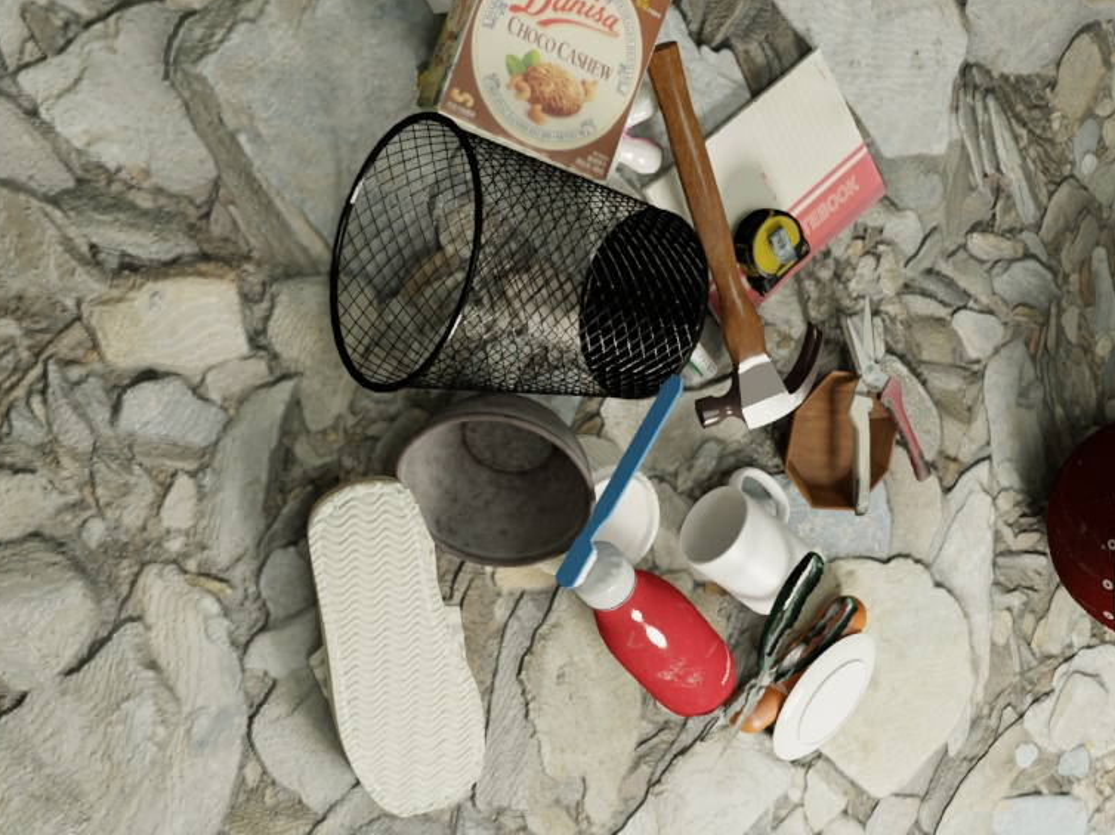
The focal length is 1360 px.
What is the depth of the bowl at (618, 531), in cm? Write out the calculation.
Edge pixels: (601, 437), (554, 576)
Physical size parallel to the image plane ≈ 11.4 cm
Apparent size = √((601 − 554)² + (576 − 437)²) = 147 px
Distance from the camera = focal length × physical size ÷ apparent size = 1360 × 11.4 ÷ 147 = 105.5 cm
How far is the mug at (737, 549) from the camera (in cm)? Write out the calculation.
Edge pixels: (697, 500), (795, 568)
Physical size parallel to the image plane ≈ 10.0 cm
Apparent size = √((795 − 697)² + (568 − 500)²) = 119 px
Distance from the camera = focal length × physical size ÷ apparent size = 1360 × 10.0 ÷ 119 = 114.3 cm
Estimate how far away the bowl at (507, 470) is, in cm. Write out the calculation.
Edge pixels: (395, 475), (591, 475)
Physical size parallel to the image plane ≈ 14.3 cm
Apparent size = 591 − 395 = 196 px
Distance from the camera = focal length × physical size ÷ apparent size = 1360 × 14.3 ÷ 196 = 99.2 cm
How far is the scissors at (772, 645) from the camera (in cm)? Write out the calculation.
Edge pixels: (811, 551), (709, 739)
Physical size parallel to the image plane ≈ 17.7 cm
Apparent size = √((811 − 709)² + (739 − 551)²) = 214 px
Distance from the camera = focal length × physical size ÷ apparent size = 1360 × 17.7 ÷ 214 = 112.5 cm
